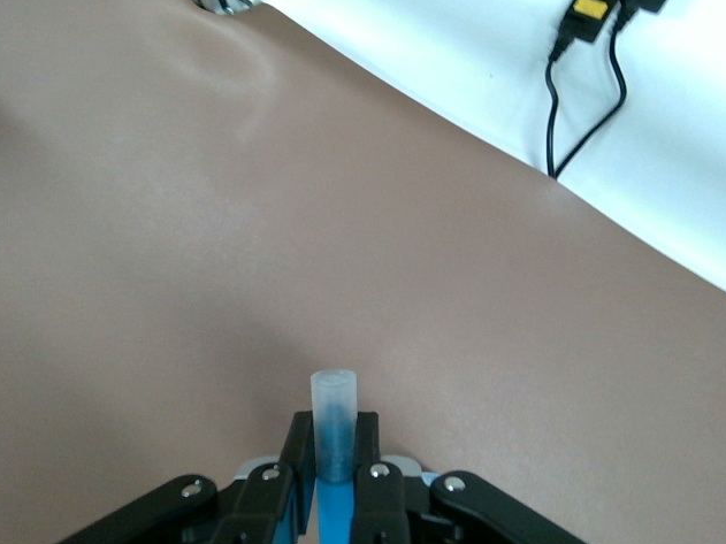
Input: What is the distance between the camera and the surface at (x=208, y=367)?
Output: 424mm, roughly.
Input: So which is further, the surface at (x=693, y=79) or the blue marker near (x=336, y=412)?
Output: The surface at (x=693, y=79) is farther.
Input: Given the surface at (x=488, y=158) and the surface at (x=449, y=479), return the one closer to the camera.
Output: The surface at (x=449, y=479) is nearer the lens.
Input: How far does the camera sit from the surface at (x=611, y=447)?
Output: Roughly 365mm.
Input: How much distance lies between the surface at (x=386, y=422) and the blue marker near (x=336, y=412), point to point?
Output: I get 262mm.
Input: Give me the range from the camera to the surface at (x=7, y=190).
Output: Close to 510mm.
